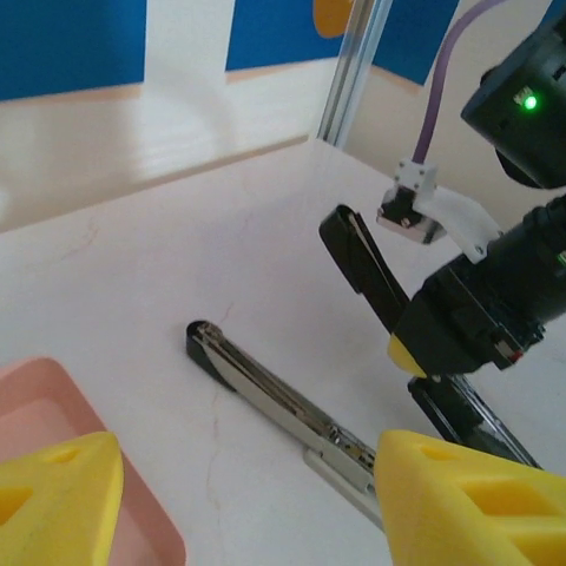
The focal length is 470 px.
I need to know whether the tray at 2,415 is less than 70 centimetres from the hand's fingertips. (yes/no)
yes
Report fingertip-to-magazine at 276,395 range. Roughly is fine. Reply in plain English.
The straight-line distance between the gripper tips and the magazine at 276,395 is 27 centimetres.
